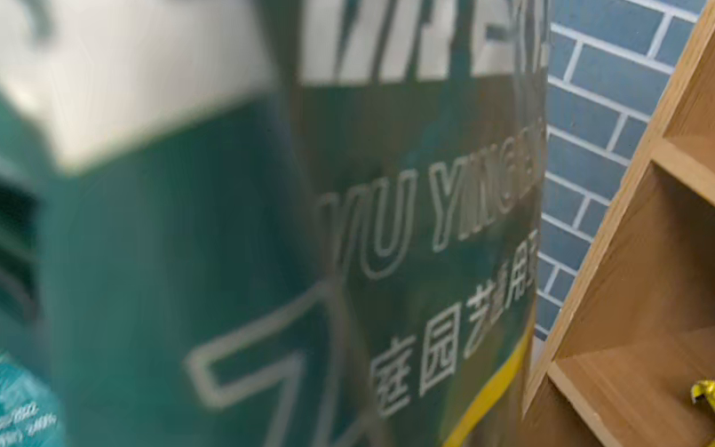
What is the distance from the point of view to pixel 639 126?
60.1 centimetres

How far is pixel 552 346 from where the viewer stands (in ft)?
1.35

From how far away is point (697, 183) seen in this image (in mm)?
317

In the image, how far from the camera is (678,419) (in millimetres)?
389

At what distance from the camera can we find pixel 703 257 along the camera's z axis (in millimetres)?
411

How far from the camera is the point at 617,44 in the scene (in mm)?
589

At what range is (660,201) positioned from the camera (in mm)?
361
